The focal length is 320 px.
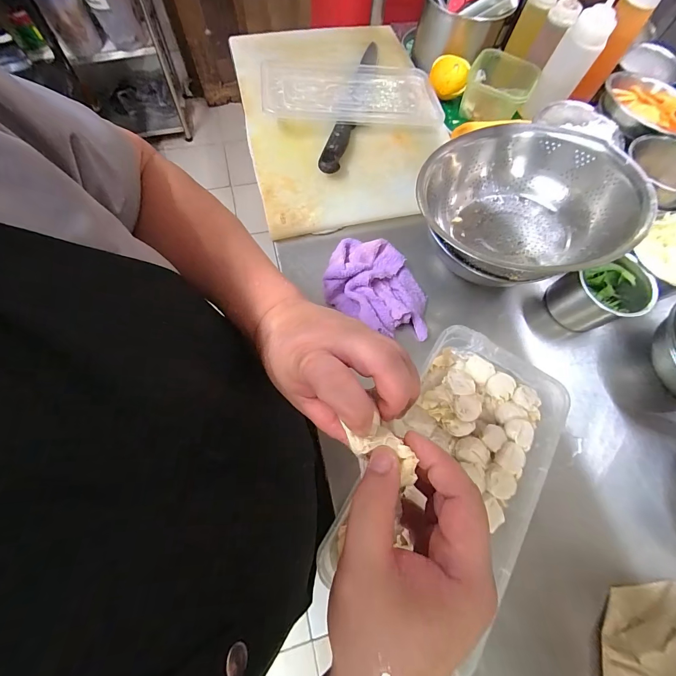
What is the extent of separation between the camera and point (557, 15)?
507 mm

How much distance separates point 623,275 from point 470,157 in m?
0.266

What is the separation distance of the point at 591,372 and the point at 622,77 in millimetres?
481

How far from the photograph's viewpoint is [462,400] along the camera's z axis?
38.4cm

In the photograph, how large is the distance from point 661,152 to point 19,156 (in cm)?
73.7

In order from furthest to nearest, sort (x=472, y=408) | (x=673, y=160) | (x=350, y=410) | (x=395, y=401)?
(x=673, y=160) → (x=472, y=408) → (x=395, y=401) → (x=350, y=410)

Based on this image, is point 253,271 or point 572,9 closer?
point 253,271

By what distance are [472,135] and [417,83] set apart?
22.4 cm

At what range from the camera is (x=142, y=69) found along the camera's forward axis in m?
1.284

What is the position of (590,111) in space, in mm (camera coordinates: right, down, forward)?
(410, -368, 507)

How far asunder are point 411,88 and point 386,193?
0.791ft

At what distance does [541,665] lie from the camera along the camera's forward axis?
36.5 cm

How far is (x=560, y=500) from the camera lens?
0.406 metres

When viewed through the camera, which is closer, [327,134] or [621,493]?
[621,493]

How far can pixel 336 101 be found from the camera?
0.548 m

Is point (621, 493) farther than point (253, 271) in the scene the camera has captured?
Yes

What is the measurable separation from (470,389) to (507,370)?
58 millimetres

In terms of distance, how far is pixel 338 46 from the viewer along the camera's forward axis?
619 millimetres

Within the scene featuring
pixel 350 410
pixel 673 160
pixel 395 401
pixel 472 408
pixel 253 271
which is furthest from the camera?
pixel 673 160

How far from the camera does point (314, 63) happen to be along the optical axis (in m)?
0.587

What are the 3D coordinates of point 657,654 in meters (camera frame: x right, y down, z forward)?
(0.302, 0.298, 0.322)

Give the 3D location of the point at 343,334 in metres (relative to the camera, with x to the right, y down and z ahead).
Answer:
(0.004, -0.003, 0.217)

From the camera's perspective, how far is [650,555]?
0.391 meters
